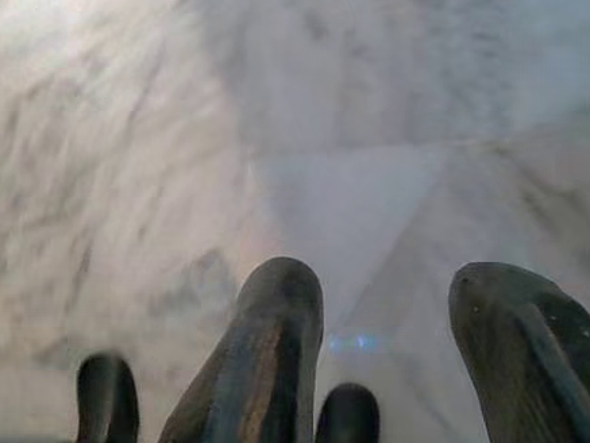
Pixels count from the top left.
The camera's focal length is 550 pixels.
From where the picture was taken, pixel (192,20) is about 74 cm away.
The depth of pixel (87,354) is 70 cm.
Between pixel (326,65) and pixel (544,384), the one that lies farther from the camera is pixel (326,65).
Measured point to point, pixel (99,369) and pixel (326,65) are 47 cm apart.
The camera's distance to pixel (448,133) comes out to 65 cm.
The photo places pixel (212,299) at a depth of 68 cm.
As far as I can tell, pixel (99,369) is 68 cm from the camera.
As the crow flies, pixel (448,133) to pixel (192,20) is 36 cm.
